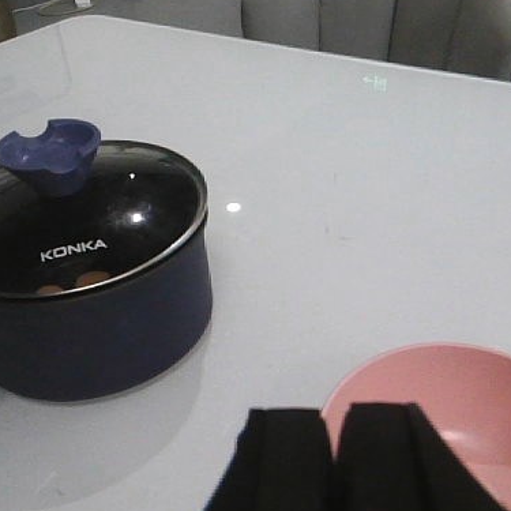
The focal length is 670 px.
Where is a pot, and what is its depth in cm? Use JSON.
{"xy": [67, 259], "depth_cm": 37.7}
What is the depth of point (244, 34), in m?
1.19
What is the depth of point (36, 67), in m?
0.91
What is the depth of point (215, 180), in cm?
64.8
